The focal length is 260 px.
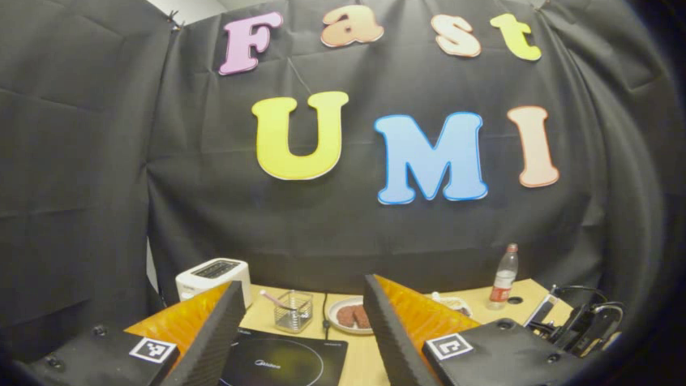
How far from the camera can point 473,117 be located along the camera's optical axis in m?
0.787

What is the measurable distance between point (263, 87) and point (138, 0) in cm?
99.5

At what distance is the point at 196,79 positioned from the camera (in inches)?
35.44

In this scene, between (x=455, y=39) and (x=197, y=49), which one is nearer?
(x=455, y=39)

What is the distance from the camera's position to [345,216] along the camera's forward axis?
84.9 centimetres

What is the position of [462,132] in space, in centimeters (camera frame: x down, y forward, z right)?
(-21.7, 79.2, 41.3)

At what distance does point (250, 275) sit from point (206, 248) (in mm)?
216

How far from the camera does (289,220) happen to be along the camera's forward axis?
2.851 feet

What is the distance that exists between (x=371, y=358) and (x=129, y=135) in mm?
1209

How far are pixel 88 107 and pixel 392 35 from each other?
1.223 meters

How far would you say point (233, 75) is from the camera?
2.894 feet

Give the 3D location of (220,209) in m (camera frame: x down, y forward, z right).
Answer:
(0.078, 0.884, -0.448)

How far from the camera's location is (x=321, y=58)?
2.780ft

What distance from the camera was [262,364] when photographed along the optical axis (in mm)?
391

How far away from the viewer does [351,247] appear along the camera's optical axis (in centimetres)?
84.9

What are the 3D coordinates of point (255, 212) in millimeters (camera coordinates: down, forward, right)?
(81, 876, -308)

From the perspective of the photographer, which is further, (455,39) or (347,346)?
(455,39)

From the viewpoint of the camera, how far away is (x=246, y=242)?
886 millimetres

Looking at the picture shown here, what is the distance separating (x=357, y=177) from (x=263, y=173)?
322 millimetres

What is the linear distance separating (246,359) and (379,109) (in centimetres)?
88.5

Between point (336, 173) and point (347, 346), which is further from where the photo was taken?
point (336, 173)
